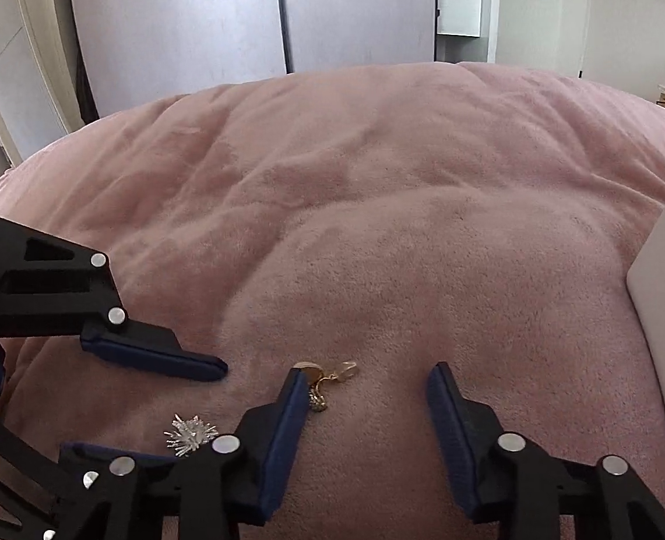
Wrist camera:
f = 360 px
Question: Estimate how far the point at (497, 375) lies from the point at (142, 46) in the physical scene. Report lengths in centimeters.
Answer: 162.6

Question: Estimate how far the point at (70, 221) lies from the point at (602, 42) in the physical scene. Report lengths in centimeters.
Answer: 239.7

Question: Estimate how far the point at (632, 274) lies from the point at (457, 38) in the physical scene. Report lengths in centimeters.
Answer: 164.3

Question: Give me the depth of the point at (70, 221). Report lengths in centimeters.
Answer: 21.1

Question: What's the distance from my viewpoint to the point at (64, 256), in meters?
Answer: 0.125

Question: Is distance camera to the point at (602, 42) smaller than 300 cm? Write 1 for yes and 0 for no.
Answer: 1

